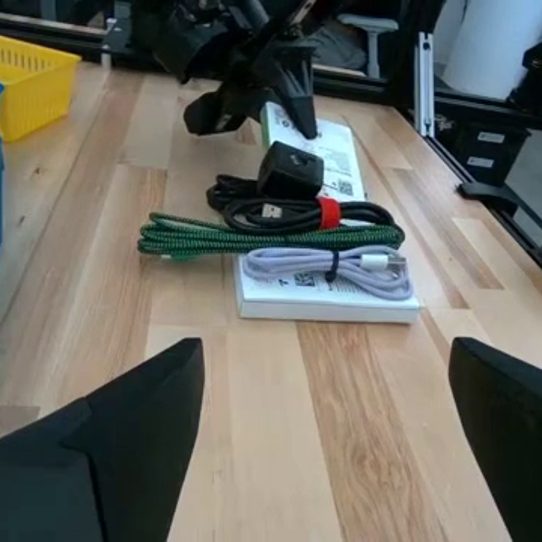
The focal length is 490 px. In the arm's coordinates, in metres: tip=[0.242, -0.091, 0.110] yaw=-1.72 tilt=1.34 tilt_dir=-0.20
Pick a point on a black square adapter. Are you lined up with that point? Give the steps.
Black square adapter: pixel (292, 167)
Spot straight below the gripper: below the picture
Offset right in the picture ≈ 0.006 m
Offset up in the picture ≈ 0.282 m
Picture right, in the arm's axes = (cos(yaw), sin(yaw)) = (cos(-1.72), sin(-1.72)) = (-0.149, -0.989)
Picture up, in the arm's axes = (-sin(yaw), cos(yaw)) = (0.989, -0.149)
Move = offset right × picture right + offset up × picture up = 0.006 × (-0.149, -0.989) + 0.282 × (0.989, -0.149) = (0.278, -0.048) m
Goal = tip + move = (0.242, -0.091) + (0.278, -0.048) = (0.520, -0.139) m
Length of the move = √(0.278² + (-0.048)²) = 0.282 m
Lined up (within 0.02 m)? 0.282 ≥ 0.02, so no
